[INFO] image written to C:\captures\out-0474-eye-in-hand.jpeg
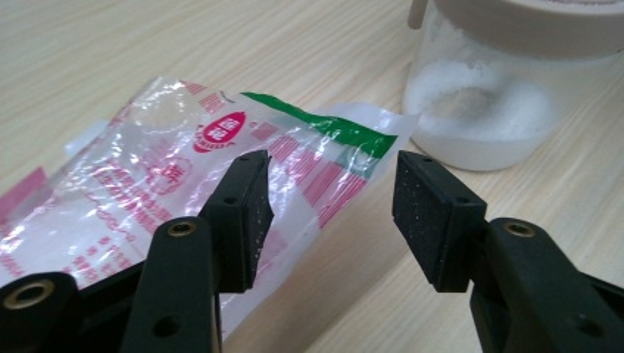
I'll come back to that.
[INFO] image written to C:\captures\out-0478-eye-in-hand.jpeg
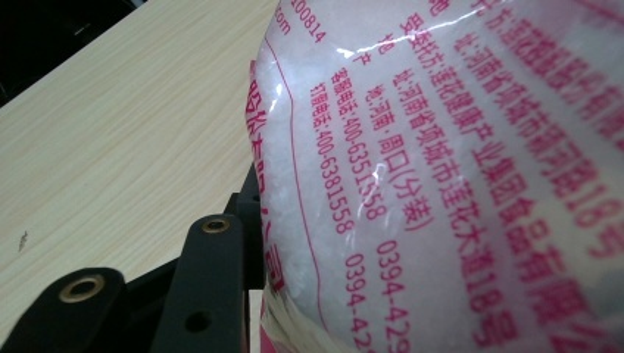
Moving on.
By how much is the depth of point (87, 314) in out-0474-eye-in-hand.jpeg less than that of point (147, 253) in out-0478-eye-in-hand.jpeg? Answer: 13.6 cm
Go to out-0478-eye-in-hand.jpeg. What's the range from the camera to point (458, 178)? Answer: 6.1 cm
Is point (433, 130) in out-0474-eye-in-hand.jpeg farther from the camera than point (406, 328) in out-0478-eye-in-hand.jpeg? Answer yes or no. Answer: Yes
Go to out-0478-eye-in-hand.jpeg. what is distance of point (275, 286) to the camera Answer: 7.7 cm
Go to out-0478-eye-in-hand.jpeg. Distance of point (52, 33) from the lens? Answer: 123.0 cm
